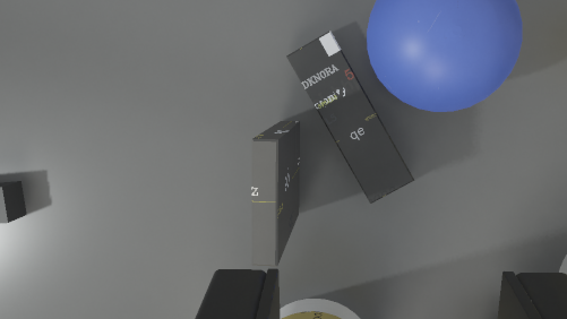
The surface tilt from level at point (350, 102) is 0 degrees.
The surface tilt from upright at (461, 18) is 81 degrees.
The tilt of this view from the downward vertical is 13 degrees.
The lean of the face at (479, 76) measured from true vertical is 52 degrees.
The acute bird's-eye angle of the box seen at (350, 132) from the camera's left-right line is 60 degrees.
